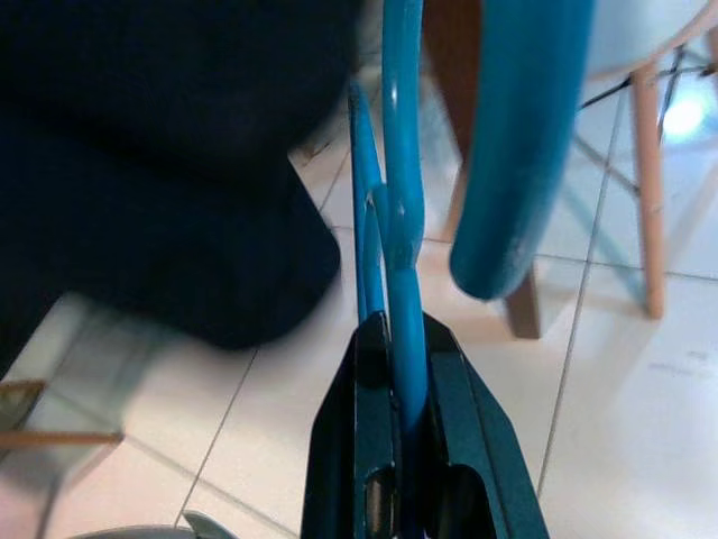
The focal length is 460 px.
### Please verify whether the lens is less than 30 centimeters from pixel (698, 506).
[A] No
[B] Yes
[A] No

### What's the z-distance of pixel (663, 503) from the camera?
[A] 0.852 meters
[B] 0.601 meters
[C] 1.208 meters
[B] 0.601 meters

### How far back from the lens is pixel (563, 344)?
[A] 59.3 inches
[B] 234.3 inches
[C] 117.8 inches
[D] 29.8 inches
[D] 29.8 inches

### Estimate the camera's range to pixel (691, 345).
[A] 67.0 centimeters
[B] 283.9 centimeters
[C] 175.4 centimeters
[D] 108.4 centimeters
[A] 67.0 centimeters

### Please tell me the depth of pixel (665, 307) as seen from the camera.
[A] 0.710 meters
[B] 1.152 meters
[A] 0.710 meters

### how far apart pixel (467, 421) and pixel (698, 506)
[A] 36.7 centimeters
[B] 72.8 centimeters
[B] 72.8 centimeters

